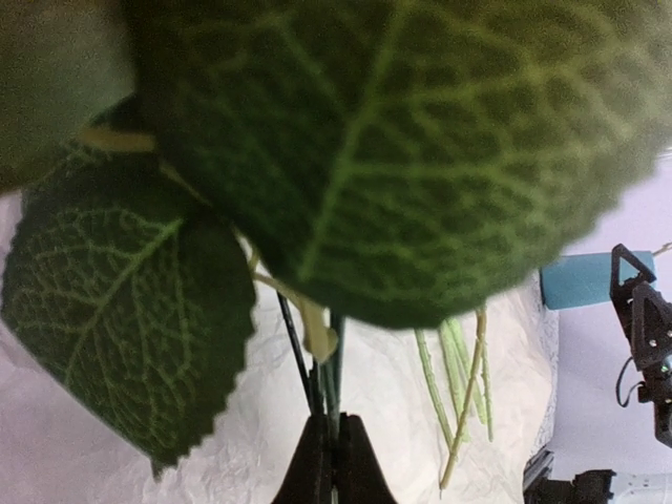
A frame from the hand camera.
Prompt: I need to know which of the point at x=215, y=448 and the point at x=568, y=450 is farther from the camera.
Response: the point at x=568, y=450

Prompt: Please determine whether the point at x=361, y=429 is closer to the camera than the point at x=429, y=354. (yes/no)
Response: yes

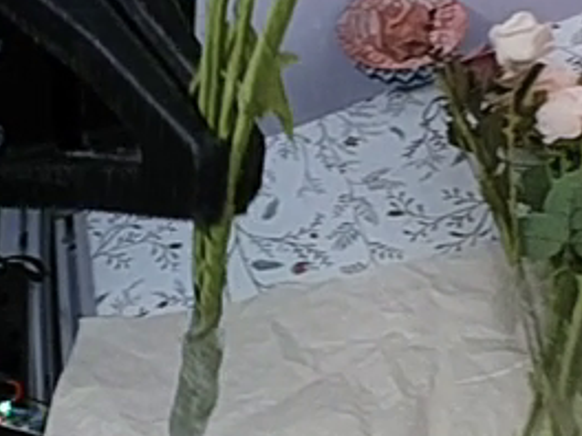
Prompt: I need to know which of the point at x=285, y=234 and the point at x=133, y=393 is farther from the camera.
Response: the point at x=285, y=234

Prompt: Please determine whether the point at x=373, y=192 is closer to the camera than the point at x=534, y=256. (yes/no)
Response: no

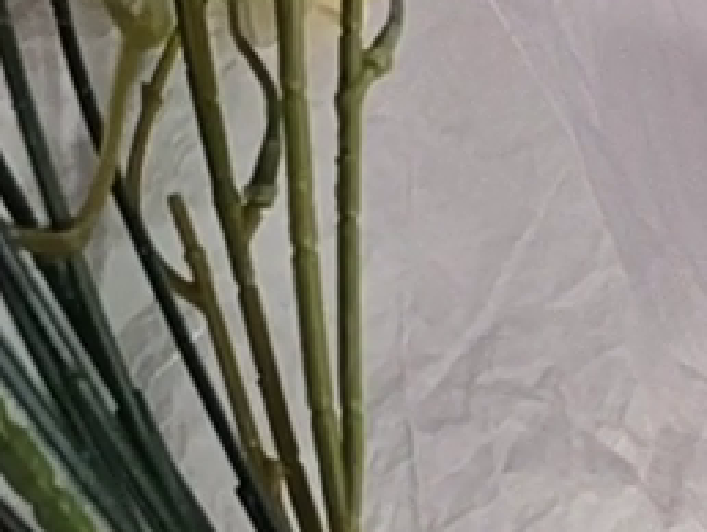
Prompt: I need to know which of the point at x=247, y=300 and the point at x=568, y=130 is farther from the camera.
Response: the point at x=568, y=130

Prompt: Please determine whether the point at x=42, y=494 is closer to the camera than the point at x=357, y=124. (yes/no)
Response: yes

